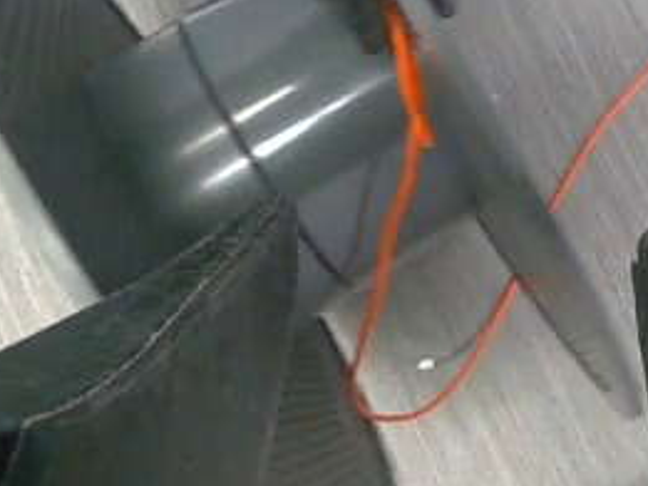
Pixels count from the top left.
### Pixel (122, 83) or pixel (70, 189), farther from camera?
pixel (122, 83)

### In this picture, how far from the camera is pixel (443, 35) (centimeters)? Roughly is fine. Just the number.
15

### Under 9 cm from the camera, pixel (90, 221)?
No

